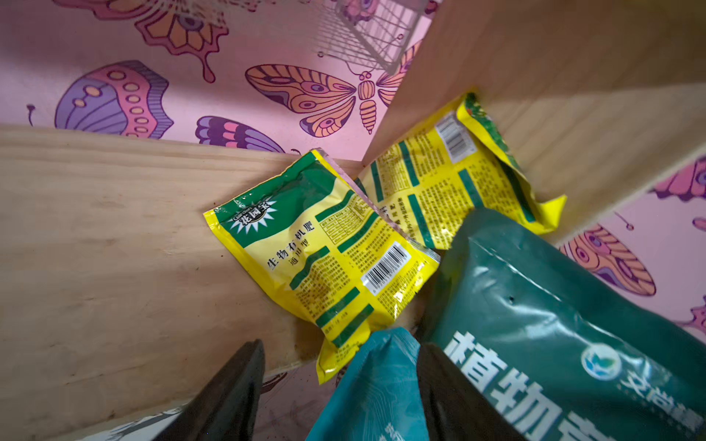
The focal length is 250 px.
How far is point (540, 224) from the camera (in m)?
0.149
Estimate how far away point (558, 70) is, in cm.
14.3
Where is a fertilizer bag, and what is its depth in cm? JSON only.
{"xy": [321, 244], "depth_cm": 17.1}
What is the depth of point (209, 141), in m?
0.384
